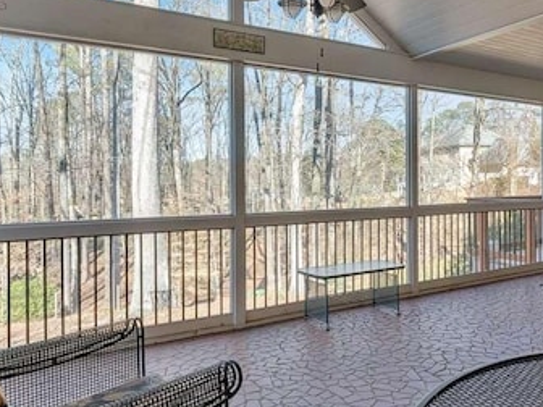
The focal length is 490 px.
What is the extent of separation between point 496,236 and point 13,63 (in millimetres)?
5210

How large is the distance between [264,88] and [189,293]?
1848mm

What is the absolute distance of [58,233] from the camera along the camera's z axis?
11.8ft

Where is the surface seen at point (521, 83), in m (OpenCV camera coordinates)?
(3.06, -1.48, 5.62)

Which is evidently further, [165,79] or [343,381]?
[165,79]

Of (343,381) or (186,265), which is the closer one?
(343,381)

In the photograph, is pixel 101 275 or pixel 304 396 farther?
pixel 101 275

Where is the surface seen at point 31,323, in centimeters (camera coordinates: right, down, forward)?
(-165, 83, 369)

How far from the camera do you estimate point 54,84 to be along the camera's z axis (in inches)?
141

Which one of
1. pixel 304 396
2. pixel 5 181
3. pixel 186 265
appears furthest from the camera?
pixel 186 265

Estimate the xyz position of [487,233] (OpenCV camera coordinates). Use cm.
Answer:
(262, 36, 569)

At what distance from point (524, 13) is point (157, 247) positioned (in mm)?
3554

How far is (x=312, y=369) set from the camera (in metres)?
3.21

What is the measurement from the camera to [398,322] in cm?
415

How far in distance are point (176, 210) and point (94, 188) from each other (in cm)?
62

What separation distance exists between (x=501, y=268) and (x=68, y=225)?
478cm

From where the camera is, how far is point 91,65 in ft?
12.0

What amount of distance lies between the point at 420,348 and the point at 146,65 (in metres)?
2.95

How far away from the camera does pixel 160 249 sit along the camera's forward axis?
407 cm

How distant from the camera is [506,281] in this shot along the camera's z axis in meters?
5.55

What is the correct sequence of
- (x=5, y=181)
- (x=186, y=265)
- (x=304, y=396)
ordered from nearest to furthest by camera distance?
(x=304, y=396), (x=5, y=181), (x=186, y=265)

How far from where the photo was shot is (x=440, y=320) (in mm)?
4148

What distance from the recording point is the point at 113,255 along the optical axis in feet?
12.7
